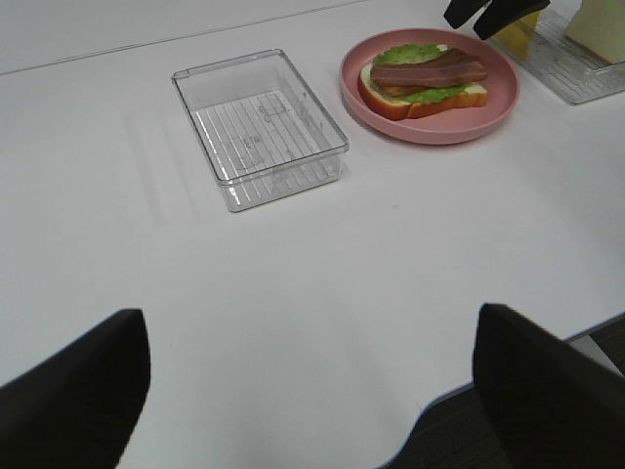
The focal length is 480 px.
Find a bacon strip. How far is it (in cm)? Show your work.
Position in the image: (456, 67)
Edge pixels: (374, 82), (479, 61)
Apparent size = √((479 − 374)² + (82 − 61)²) = 107 px
Physical size ≈ 13.1 cm
Depth = focal length × physical size / apparent size = 480 × 13.1 / 107 = 58.8 cm
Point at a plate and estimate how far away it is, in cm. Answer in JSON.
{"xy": [454, 126], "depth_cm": 55.0}
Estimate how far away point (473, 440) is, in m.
1.054
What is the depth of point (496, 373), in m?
0.109
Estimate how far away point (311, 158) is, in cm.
45.6
